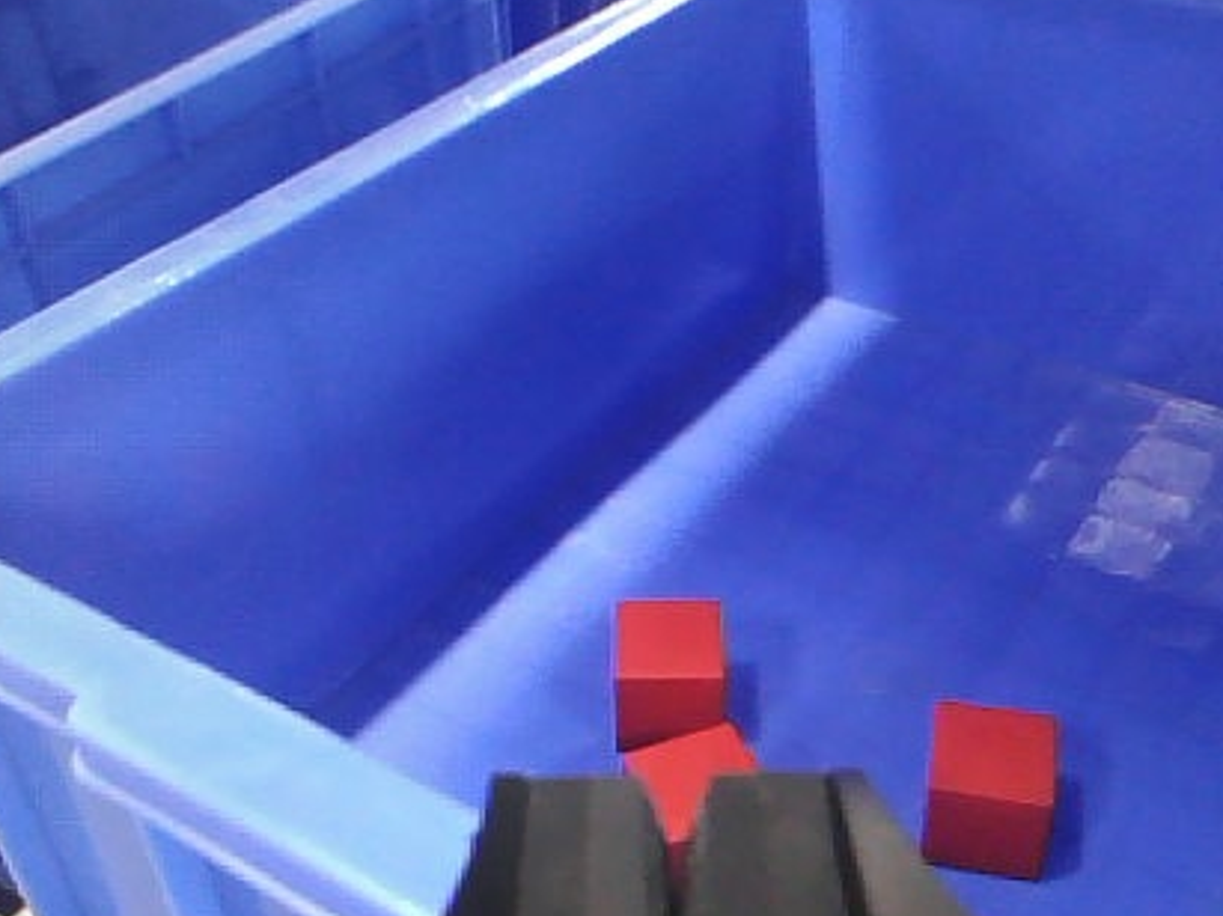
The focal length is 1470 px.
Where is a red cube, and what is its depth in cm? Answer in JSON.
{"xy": [992, 753], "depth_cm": 42.8}
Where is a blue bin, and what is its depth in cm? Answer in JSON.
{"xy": [28, 40], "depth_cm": 78.6}
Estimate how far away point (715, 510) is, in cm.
57.1
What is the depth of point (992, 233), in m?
0.63
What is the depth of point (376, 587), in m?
0.50
